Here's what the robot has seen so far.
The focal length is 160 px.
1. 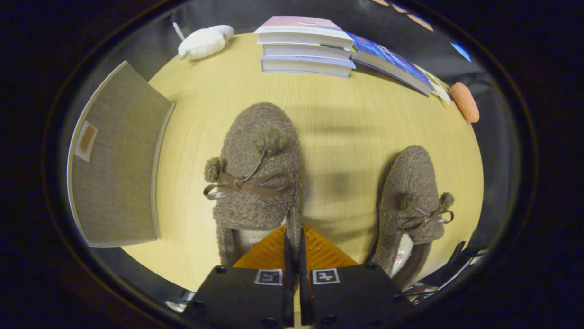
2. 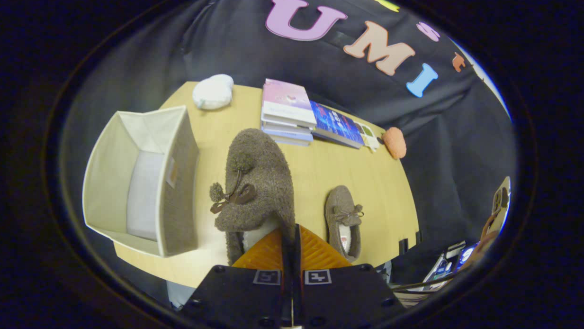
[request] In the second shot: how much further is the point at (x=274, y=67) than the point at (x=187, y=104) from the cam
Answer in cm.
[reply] Relative to the point at (x=187, y=104), the point at (x=274, y=67) is further back by 14.5 cm.
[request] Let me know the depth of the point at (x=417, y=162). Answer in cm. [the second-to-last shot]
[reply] The camera sees the point at (x=417, y=162) at a depth of 13.2 cm.
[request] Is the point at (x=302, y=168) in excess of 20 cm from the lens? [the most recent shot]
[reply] yes
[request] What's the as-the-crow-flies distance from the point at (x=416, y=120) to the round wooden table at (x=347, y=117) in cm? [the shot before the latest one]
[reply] Measured point to point, the point at (x=416, y=120) and the round wooden table at (x=347, y=117) are 15.2 cm apart.
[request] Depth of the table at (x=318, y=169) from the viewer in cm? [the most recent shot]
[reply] The table at (x=318, y=169) has a depth from the camera of 45.0 cm.
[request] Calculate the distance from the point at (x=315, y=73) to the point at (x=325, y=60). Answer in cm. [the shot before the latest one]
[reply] The real-world distance between the point at (x=315, y=73) and the point at (x=325, y=60) is approximately 3.6 cm.
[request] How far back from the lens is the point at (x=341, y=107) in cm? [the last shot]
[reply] The distance between the lens and the point at (x=341, y=107) is 79.3 cm.
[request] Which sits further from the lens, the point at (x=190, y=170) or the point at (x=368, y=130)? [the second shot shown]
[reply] Looking at the point at (x=368, y=130) and the point at (x=190, y=170), the one further back is the point at (x=368, y=130).
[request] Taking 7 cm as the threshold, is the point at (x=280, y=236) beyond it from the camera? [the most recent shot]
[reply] yes
